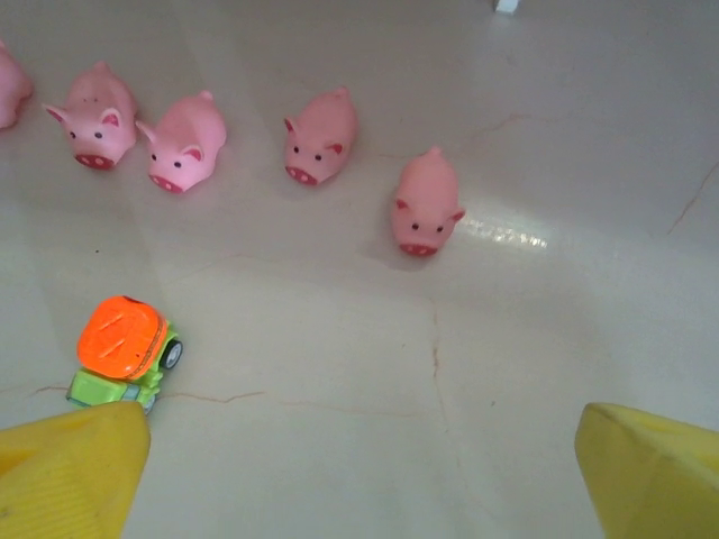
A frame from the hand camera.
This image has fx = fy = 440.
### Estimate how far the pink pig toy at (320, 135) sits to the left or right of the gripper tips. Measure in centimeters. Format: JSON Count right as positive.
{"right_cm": -2.0}

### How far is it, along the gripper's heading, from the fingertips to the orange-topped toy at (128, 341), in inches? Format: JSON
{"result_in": 2.4}

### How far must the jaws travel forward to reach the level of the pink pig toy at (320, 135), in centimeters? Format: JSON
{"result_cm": 14.5}

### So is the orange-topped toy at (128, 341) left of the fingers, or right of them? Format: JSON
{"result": "left"}

